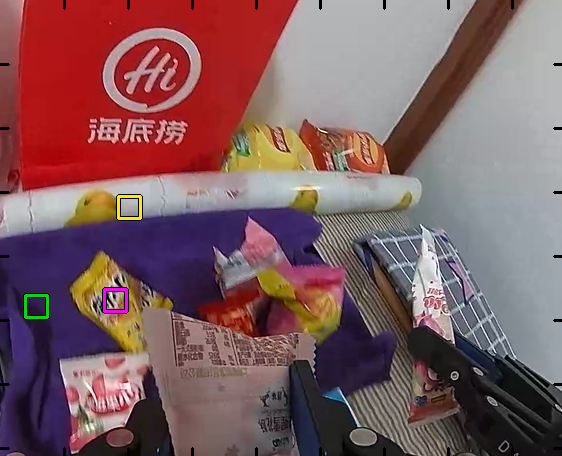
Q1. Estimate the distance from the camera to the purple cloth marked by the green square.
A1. 23.7cm

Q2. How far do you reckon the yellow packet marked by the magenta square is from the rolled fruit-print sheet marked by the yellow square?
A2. 9.9cm

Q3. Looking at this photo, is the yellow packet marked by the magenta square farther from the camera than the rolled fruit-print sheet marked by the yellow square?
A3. no

